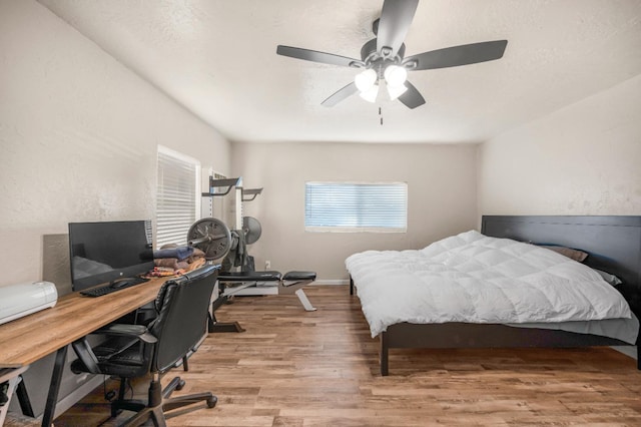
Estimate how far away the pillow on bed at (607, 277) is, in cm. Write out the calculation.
Edges: (594, 268), (617, 285)
Physical size ≈ 23.8 cm
Size in pixels = √((617 - 594)² + (285 - 268)²) = 29 px
Focal length ≈ 290 px
Distance = focal length × physical size / size in pixels = 290 × 23.8 / 29 = 238.0 cm
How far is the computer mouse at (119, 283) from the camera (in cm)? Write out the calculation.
Edges: (109, 284), (132, 279)
Physical size ≈ 16.0 cm
Size in pixels = √((132 - 109)² + (284 - 279)²) = 24 px
Distance = focal length × physical size / size in pixels = 290 × 16.0 / 24 = 193.3 cm
